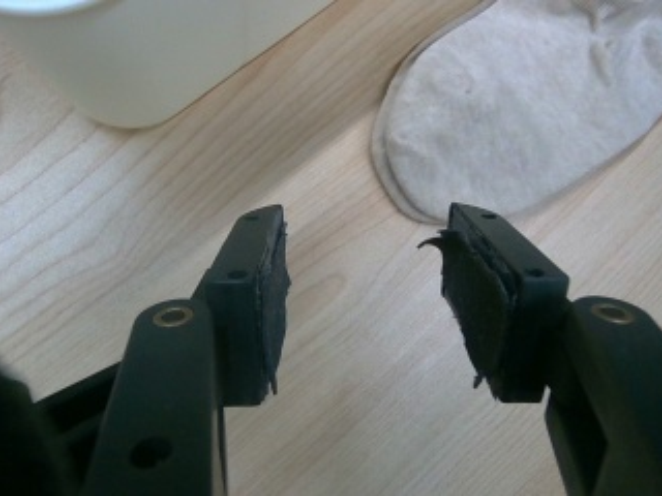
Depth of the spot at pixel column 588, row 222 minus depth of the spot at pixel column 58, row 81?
6.2 cm
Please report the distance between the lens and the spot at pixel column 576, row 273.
18.4 cm
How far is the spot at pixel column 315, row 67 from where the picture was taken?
17.9 cm
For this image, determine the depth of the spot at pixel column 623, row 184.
19.3 cm
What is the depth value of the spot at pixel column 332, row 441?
15.9 cm
